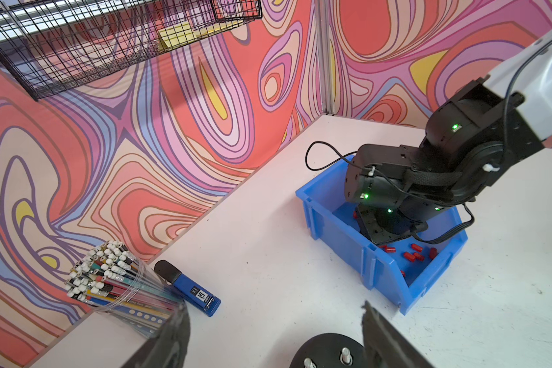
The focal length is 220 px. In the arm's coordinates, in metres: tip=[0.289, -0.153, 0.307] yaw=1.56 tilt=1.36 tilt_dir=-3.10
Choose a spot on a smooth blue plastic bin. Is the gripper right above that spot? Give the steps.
Smooth blue plastic bin: pixel (333, 236)
Spot straight below the gripper: below the image
Gap right in the image ≈ 0.061 m
Gap up in the image ≈ 0.232 m
Image right, in the arm's axes = (cos(yaw), sin(yaw)) = (cos(1.56), sin(1.56)) = (0.011, 1.000)
Image up, in the arm's axes = (-sin(yaw), cos(yaw)) = (-1.000, 0.011)
Move = gap right · image right + gap up · image up = 0.061 · (0.011, 1.000) + 0.232 · (-1.000, 0.011) = (-0.231, 0.064) m
New position = tip + move = (0.289, -0.153) + (-0.231, 0.064) = (0.058, -0.089) m
Distance to move = √((-0.231)² + 0.064²) = 0.240 m
Lined up (within 0.02 m)? 0.240 ≥ 0.02, so no
